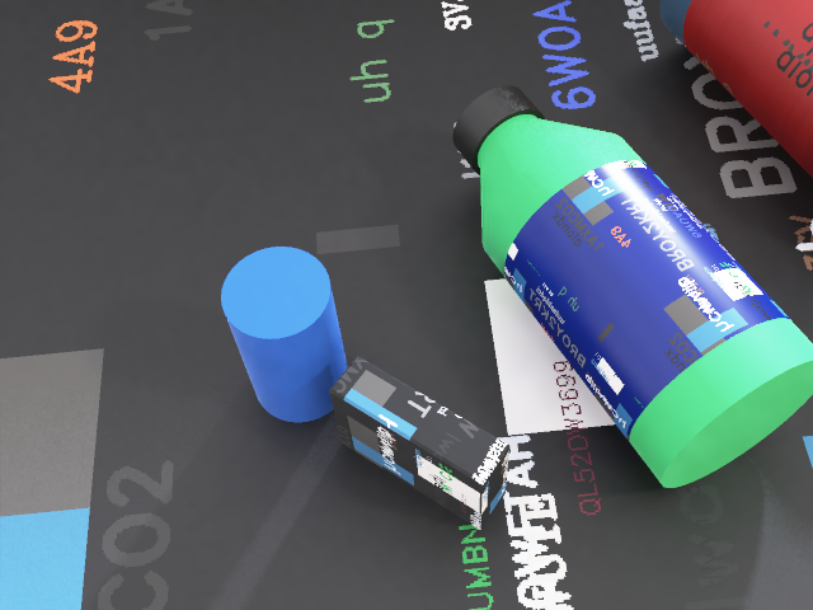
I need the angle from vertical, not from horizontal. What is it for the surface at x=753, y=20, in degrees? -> around 33°
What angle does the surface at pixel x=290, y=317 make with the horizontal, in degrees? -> around 0°
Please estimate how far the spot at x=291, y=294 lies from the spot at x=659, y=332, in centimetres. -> around 10.4 centimeters
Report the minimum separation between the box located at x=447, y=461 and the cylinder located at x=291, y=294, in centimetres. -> around 0.9 centimeters
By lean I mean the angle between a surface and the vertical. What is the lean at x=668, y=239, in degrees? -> around 80°
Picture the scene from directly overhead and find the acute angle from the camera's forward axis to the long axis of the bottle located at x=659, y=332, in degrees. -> around 25°
